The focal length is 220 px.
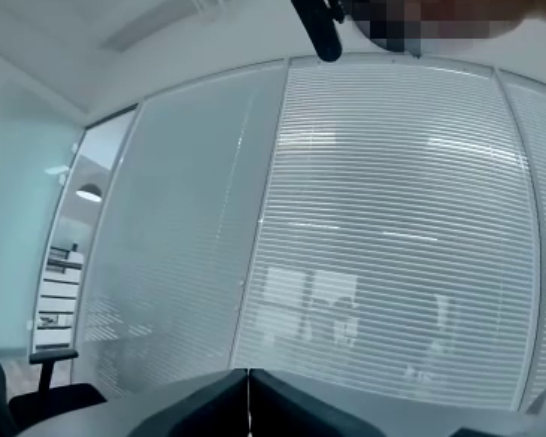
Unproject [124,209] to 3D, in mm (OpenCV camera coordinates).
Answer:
(-886, -83, 1194)

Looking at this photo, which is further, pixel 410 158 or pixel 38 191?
pixel 38 191

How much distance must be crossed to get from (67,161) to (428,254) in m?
2.88

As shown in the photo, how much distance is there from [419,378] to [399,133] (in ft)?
2.98

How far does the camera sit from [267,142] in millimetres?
1041

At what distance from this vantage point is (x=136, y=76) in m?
1.77

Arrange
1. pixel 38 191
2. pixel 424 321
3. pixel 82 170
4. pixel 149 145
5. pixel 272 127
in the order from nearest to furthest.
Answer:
pixel 424 321 < pixel 272 127 < pixel 149 145 < pixel 38 191 < pixel 82 170

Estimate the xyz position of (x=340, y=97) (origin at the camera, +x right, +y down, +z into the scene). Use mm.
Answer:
(322, -570, 1024)

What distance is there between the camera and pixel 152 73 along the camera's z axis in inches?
64.98

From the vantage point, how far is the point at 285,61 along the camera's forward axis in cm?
120.0

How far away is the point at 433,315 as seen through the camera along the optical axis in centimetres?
62.7

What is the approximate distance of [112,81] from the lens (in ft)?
6.65

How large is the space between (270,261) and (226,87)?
109.1cm

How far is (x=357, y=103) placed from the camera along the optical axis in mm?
989

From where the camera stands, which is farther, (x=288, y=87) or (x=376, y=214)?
(x=288, y=87)

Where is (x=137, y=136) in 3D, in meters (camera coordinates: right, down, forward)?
(-0.924, -0.615, 1.412)

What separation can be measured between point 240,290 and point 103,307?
0.89 metres

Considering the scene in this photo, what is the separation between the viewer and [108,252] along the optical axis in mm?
1124

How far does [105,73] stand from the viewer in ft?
6.67

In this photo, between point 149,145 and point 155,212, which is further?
point 149,145

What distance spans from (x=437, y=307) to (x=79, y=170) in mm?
3097

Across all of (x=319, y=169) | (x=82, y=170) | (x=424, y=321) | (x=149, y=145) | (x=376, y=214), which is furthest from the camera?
(x=82, y=170)

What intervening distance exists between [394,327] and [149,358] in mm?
1041
